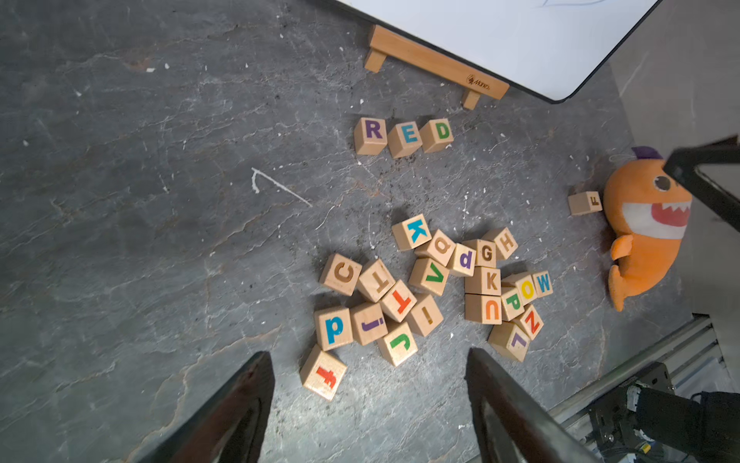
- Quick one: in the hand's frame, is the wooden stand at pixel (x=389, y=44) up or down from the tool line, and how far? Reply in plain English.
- 12.3 cm up.
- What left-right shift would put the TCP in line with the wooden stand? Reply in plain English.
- Roughly 2.3 cm to the right for the wooden stand.
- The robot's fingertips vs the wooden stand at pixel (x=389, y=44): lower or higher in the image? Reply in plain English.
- The robot's fingertips are lower in the image.
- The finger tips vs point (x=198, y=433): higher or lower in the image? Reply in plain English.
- In the image, the finger tips appear higher than point (x=198, y=433).
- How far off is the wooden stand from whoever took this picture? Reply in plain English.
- About 29.1 cm.
